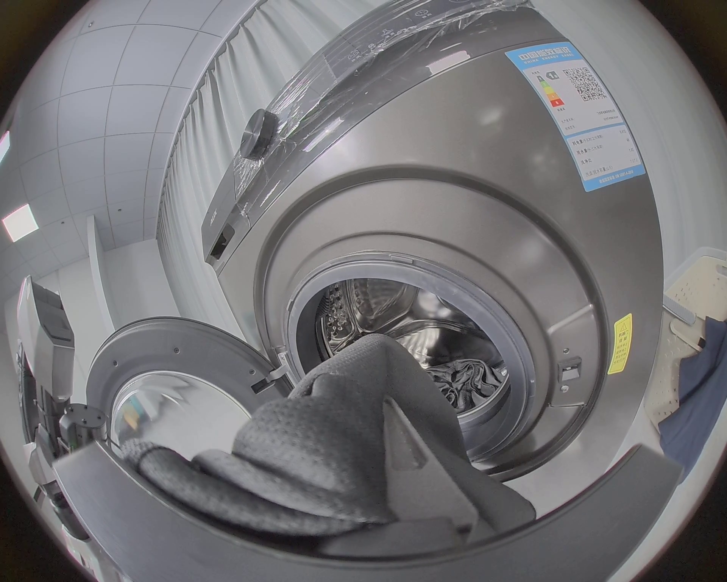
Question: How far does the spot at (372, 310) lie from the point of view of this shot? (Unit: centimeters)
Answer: About 56cm.

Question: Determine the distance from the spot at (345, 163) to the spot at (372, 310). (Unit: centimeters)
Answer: About 45cm.

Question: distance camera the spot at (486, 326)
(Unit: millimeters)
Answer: About 137mm.

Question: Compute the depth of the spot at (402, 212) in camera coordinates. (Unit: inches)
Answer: About 6in.

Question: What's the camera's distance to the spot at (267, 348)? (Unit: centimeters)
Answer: About 33cm.

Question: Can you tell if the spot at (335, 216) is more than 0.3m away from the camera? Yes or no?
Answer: No.

